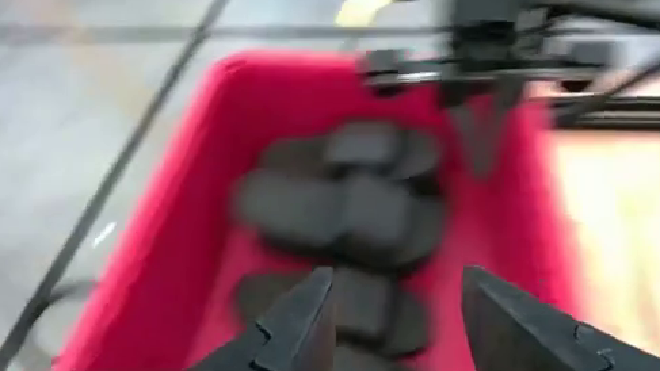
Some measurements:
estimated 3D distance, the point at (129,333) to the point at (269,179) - 10.1 in.
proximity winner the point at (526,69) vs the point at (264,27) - The point at (526,69).
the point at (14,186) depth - 88.8 in.
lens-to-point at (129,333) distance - 16.9 in.
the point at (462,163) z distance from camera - 28.2 in.
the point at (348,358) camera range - 19.4 in.
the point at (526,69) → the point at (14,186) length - 101.5 in.
